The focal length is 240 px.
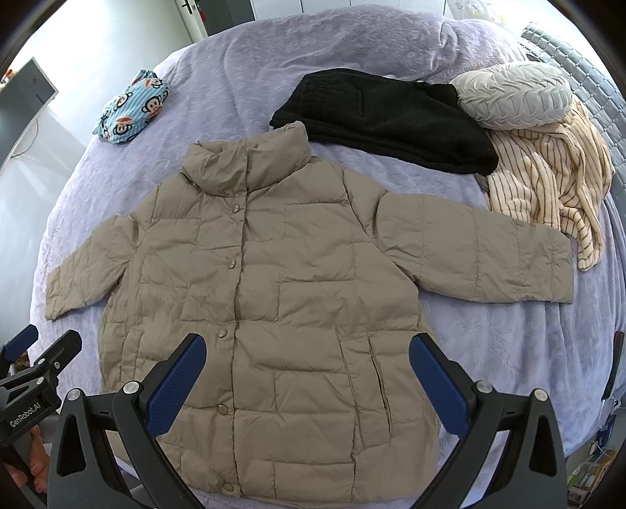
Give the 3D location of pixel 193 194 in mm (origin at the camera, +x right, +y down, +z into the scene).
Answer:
(-226, -138, 405)

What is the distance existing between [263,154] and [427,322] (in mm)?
382

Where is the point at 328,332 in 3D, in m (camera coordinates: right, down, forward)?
(0.020, 0.084, 0.304)

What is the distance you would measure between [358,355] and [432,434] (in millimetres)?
166

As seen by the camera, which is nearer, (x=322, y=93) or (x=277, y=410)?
(x=277, y=410)

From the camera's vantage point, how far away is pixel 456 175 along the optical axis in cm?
43.0

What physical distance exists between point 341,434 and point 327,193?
14.10 inches

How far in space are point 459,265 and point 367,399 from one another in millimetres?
256

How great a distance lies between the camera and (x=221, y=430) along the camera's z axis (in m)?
0.254

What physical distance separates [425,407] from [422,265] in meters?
0.211

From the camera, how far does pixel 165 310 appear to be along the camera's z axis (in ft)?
1.070

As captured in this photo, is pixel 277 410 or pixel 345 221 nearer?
pixel 277 410

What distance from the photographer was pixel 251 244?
359 mm

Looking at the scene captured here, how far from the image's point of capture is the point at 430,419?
0.828ft

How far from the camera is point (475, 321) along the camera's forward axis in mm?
325

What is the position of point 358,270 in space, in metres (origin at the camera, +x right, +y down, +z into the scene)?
(0.064, 0.005, 0.338)

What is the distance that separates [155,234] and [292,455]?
0.420 meters

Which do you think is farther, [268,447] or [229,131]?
[229,131]

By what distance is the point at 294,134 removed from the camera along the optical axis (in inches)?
16.14

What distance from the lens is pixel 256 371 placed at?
0.939 ft

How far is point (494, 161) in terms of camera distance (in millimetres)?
399
